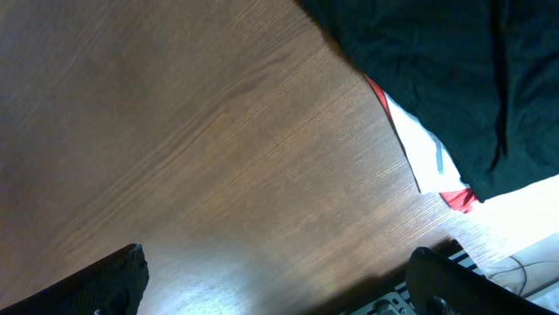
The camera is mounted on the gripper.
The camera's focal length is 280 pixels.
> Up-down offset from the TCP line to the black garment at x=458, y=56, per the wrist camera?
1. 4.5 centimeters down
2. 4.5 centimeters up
2. 4.5 centimeters up
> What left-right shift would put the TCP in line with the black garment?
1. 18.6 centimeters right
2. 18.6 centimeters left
1. 18.6 centimeters right
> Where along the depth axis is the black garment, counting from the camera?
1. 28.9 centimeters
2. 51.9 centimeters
1. 28.9 centimeters
